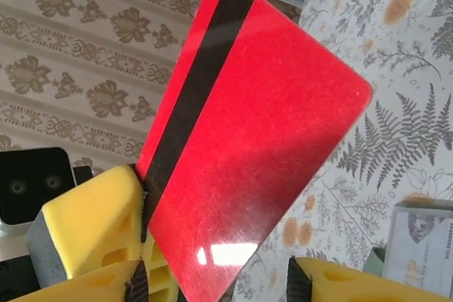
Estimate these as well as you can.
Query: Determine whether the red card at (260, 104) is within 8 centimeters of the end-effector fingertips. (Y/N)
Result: Y
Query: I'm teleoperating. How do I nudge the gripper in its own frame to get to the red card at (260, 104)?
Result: right 0.9 centimeters, up 4.1 centimeters, forward 1.0 centimeters
